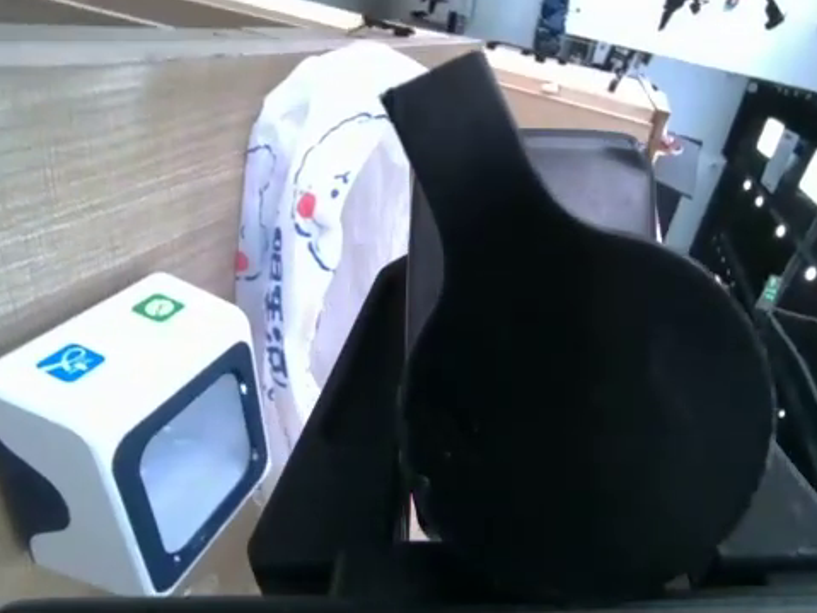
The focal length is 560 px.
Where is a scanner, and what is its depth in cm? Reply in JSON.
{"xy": [133, 424], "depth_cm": 21.0}
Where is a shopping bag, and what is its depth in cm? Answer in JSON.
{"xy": [319, 202], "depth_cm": 30.1}
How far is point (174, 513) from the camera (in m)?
0.246
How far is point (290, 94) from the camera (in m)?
0.324
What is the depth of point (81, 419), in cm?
19.7
